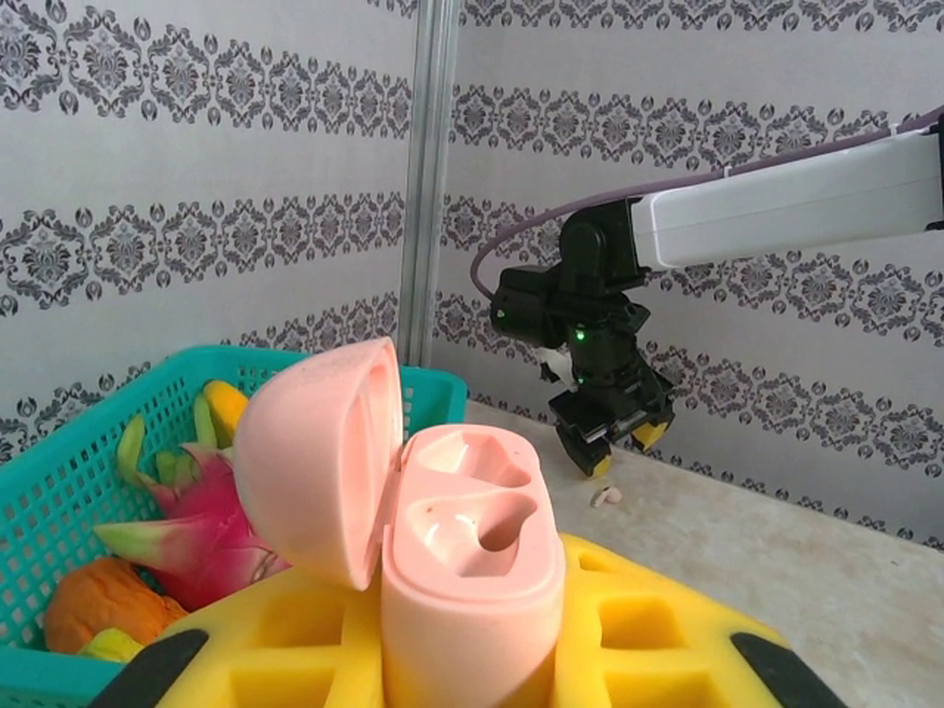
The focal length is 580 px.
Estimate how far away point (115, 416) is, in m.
0.420
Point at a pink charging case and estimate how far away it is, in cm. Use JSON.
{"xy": [453, 508], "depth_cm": 7.5}
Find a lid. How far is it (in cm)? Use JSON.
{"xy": [319, 434], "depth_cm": 6.6}
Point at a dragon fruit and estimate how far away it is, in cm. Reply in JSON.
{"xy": [204, 553], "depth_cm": 32.5}
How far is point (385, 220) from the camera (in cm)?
74.6
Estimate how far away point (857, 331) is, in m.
0.583
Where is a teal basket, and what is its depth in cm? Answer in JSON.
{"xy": [61, 490], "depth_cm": 36.6}
